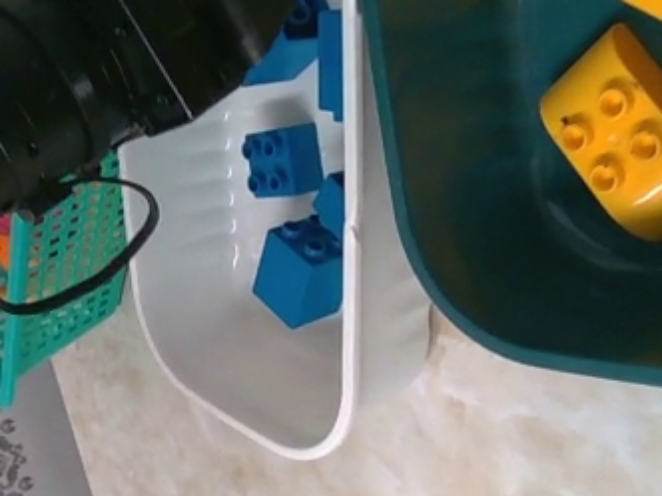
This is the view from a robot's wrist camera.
- what is distance of point x=100, y=251 to the camera
(in millimetres)
- around 505 millimetres
- At which pixel can you see the white container, and how far away, in millimetres? Answer "skip" if you can't see it.
- x=254, y=403, 379 millimetres
